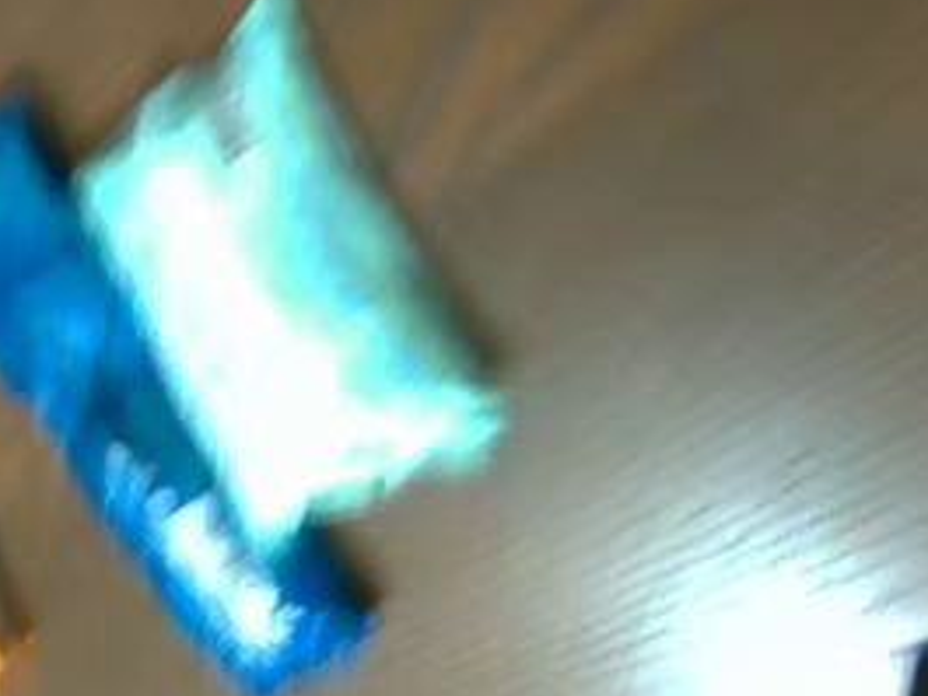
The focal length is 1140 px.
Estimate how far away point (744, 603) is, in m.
0.296
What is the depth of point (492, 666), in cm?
33.0
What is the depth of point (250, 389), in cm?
30.2
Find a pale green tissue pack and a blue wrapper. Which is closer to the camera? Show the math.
Pale green tissue pack: pixel (316, 361), depth ~ 29.1 cm
Blue wrapper: pixel (264, 606), depth ~ 32.4 cm
Comparison: 29.1 < 32.4
Closer: pale green tissue pack
